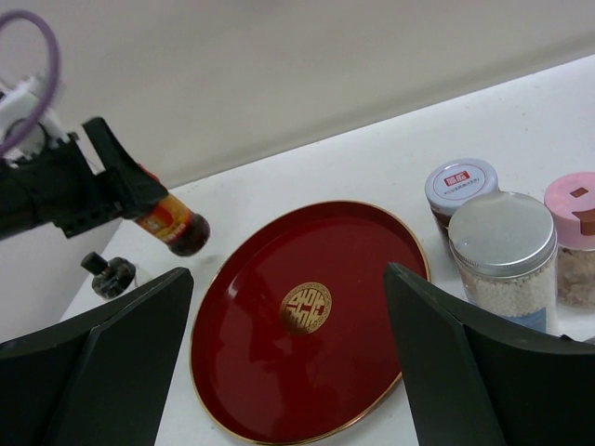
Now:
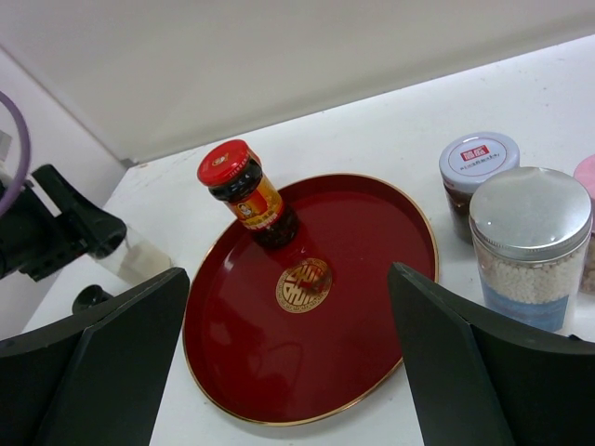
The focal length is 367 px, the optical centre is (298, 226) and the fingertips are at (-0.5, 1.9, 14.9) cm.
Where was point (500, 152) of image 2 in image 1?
[479, 177]
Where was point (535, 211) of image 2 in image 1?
[504, 231]
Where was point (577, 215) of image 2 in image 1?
[541, 233]
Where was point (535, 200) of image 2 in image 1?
[504, 221]
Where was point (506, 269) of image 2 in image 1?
[484, 286]
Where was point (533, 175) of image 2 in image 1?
[502, 198]
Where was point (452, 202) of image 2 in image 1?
[439, 224]
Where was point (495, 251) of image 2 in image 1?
[472, 269]
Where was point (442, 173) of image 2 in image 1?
[428, 197]
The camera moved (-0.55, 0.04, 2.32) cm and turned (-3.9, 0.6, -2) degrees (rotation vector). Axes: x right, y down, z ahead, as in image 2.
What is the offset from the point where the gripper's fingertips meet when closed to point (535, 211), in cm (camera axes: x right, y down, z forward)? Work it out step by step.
In image 1: (504, 231)
Lens distortion: small
With the camera's turn undone = (504, 231) rotated by (3.9, -0.6, 2) degrees = (499, 213)
Shift in x = 499 - 535 = -36 px
Pixels from centre = 499 - 298 = 201 px
Depth = (focal length * move right - pixels from centre * move ahead) / shift = (367 * (-0.55) - 201 * 2.32) / (-36) = (-201.85 - 466.32) / (-36) = -668.17 / (-36) = 18.6 cm
Right of the camera = (x - centre x) * depth / focal length = (535 - 298) * 18.6 / 367 = 12.0 cm
Down from the camera = (y - centre y) * depth / focal length = (211 - 226) * 18.6 / 367 = -0.8 cm
From the fingertips = (right, down, depth) - fingertips = (12.0, -0.8, 18.6) - (-0.5, 1.9, 14.9) = (12.5, -2.7, 3.7) cm
If I closed now, would that point be between the fingertips? no
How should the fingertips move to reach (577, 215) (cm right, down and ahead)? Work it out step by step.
In image 1: (541, 233)
Lens distortion: small
With the camera's turn undone = (541, 233) rotated by (3.9, -0.6, 2) degrees = (536, 216)
Shift in x = 536 - 577 = -41 px
Pixels from centre = 536 - 298 = 238 px
Depth = (focal length * move right - pixels from centre * move ahead) / shift = (367 * (-0.55) - 238 * 2.32) / (-41) = (-201.85 - 552.16) / (-41) = -754.01 / (-41) = 18.4 cm
Right of the camera ≈ 14.2 cm
Down from the camera ≈ -0.6 cm
From the fingertips = (right, down, depth) - fingertips = (14.2, -0.6, 18.4) - (-0.5, 1.9, 14.9) = (14.7, -2.5, 3.5) cm
If I closed now, would that point be between the fingertips? no
